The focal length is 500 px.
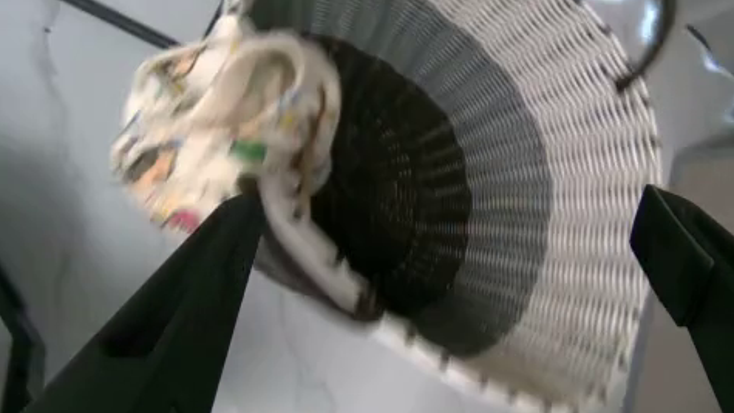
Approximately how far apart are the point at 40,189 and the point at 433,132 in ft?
1.684

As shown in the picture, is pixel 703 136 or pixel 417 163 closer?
pixel 417 163

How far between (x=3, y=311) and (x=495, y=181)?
2.067 feet

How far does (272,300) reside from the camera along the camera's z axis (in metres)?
0.761

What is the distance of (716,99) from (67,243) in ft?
4.821

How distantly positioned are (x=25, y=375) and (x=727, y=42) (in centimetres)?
154.0

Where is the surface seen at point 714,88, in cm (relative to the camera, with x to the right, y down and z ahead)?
(92.1, -31.3, 124.9)

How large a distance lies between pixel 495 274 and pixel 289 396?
36.8 centimetres

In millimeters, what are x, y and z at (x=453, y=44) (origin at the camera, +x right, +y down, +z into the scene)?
(98, -183, 562)

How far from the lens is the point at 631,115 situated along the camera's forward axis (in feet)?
1.474

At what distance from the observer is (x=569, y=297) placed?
506 mm

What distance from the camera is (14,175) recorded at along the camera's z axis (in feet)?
2.156

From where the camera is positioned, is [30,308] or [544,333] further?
[30,308]

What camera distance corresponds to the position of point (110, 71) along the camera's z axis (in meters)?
0.703

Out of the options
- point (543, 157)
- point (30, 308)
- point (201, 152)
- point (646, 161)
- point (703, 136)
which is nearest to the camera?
point (201, 152)

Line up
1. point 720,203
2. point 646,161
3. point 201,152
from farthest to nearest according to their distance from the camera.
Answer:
1. point 720,203
2. point 646,161
3. point 201,152

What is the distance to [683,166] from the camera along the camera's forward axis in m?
1.118

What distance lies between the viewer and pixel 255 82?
0.273m

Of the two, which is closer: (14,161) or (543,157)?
(543,157)

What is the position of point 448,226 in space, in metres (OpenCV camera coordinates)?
(0.120, 0.029, 0.726)

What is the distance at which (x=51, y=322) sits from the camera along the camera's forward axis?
0.663 m

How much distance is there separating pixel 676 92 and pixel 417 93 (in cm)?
87.4

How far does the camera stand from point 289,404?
0.759 m
